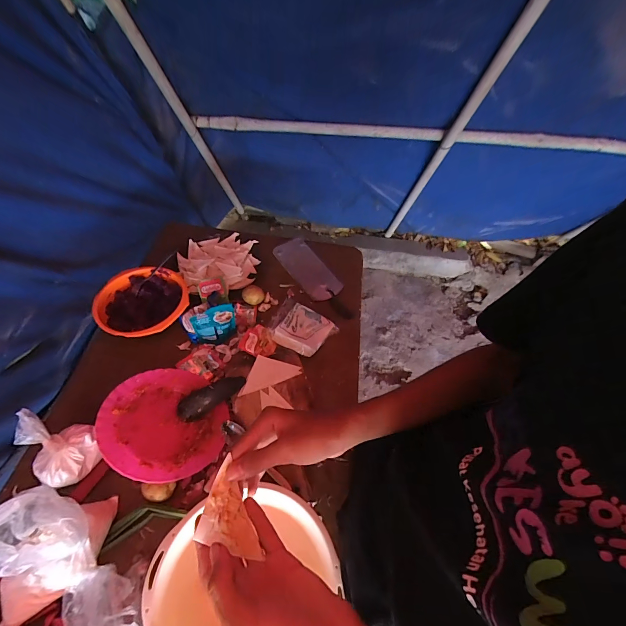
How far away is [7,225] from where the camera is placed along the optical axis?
78.1 cm

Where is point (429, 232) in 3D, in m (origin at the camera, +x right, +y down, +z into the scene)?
(0.710, -0.487, 1.969)

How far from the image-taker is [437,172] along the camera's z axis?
143.5 centimetres

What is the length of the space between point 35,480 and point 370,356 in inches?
53.68

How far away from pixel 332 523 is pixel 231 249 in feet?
2.289

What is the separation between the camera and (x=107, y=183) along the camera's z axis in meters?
1.061

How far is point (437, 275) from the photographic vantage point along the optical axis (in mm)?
2064

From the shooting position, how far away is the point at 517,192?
1.547m

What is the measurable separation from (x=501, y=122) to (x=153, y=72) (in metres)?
1.172

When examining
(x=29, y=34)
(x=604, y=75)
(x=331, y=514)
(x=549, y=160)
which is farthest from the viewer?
(x=549, y=160)

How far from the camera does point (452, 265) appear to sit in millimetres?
2020

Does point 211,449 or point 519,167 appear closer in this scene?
point 211,449

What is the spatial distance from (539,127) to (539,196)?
1.652ft

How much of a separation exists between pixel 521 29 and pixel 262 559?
49.71 inches

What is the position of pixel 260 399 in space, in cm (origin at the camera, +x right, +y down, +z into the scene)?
(-11.0, 18.1, 67.5)

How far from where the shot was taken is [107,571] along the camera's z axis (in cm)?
45.0

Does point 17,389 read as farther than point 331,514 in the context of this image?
Yes

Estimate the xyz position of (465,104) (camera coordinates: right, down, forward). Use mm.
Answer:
(508, -695, 1083)

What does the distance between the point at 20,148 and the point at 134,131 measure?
0.403 m

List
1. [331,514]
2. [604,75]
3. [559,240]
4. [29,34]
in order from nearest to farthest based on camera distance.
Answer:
[331,514]
[29,34]
[604,75]
[559,240]

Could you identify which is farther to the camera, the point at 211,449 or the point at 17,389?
the point at 17,389

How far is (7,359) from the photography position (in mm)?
759

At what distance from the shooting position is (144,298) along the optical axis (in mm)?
781
